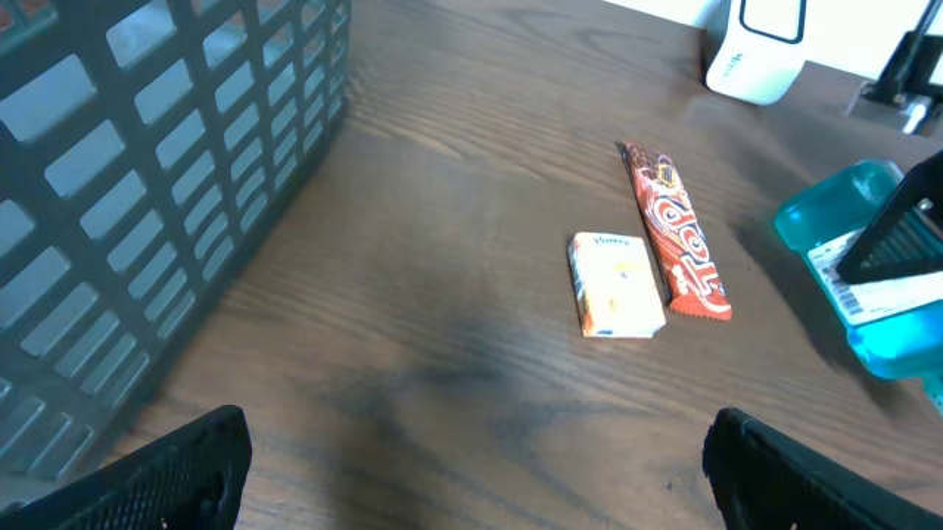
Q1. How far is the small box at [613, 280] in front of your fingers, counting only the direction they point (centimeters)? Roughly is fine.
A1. 23cm

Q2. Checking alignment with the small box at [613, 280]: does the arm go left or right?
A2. Right

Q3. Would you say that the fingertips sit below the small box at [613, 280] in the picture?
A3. Yes

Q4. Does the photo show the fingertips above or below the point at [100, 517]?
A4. Above

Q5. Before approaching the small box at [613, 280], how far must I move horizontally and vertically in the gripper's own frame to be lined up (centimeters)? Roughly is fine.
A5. Right: 10cm, down: 8cm

